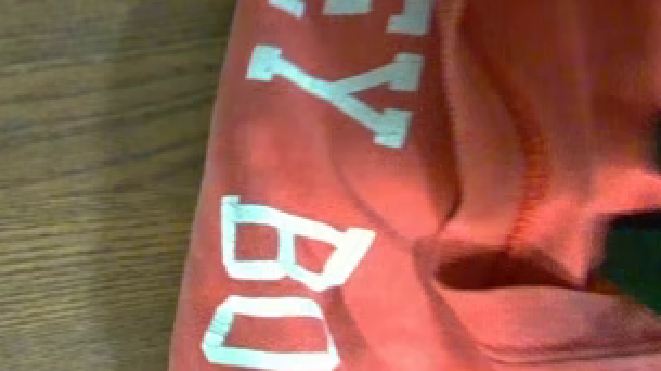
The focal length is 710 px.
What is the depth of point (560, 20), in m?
0.164
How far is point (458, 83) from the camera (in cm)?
15.6
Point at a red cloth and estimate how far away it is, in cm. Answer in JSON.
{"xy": [404, 343], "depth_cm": 17.7}
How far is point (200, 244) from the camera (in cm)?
17.3
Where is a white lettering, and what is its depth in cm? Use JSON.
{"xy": [241, 306], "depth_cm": 16.4}
